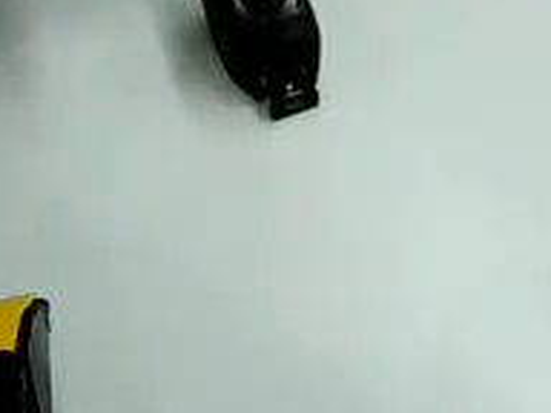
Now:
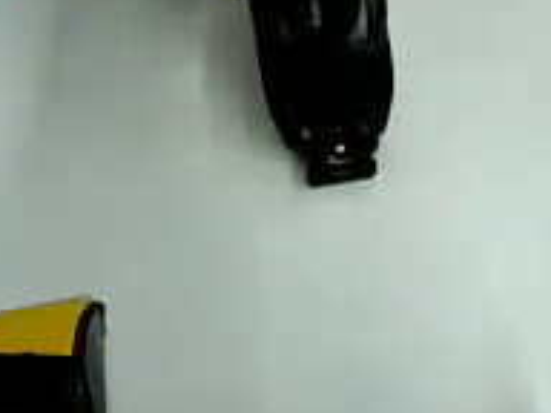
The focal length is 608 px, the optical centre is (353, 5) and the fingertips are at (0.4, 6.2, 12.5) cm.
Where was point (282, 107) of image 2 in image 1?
[239, 66]
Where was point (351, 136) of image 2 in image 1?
[296, 76]
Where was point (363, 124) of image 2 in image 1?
[302, 67]
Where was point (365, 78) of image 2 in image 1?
[299, 34]
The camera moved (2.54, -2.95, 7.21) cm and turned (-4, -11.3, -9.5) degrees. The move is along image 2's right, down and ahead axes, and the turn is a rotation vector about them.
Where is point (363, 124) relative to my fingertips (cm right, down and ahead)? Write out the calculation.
In image 1: (302, 67)
Lens distortion: small
With the camera's turn undone = (302, 67) rotated by (4, 11.3, 9.5) degrees = (416, 25)
Shift in y = 25 - 124 = -99 px
Pixels from centre = 25 - 5 = 20 px
Depth = (focal length × move down - pixels from centre × move ahead) / shift = (608 × (-2.95) - 20 × 7.21) / (-99) = (-1793.6 - 144.2) / (-99) = -1937.8 / (-99) = 19.6 cm
Right of the camera = (x - centre x) × depth / focal length = (363 - 353) × 19.6 / 608 = 0.3 cm
Down from the camera = (y - centre y) × depth / focal length = (124 - 5) × 19.6 / 608 = 3.8 cm
Offset = (right, down, depth) - fingertips = (0.3, 3.8, 19.6) - (0.4, 6.2, 12.5) = (-0.1, -2.4, 7.1) cm
Between the fingers? no
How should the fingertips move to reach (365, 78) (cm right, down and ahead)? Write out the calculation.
In image 1: (299, 34)
Lens distortion: small
With the camera's turn undone = (299, 34) rotated by (4, 11.3, 9.5) degrees = (418, -8)
Shift in y = -8 - 78 = -86 px
Pixels from centre = -8 - 5 = -13 px
Depth = (focal length × move down - pixels from centre × move ahead) / shift = (608 × (-2.95) - (-13) × 7.21) / (-86) = (-1793.6 - (-93.73)) / (-86) = -1699.87 / (-86) = 19.8 cm
Right of the camera = (x - centre x) × depth / focal length = (365 - 353) × 19.8 / 608 = 0.4 cm
Down from the camera = (y - centre y) × depth / focal length = (78 - 5) × 19.8 / 608 = 2.4 cm
Offset = (right, down, depth) - fingertips = (0.4, 2.4, 19.8) - (0.4, 6.2, 12.5) = (0.0, -3.8, 7.3) cm
Between the fingers? no
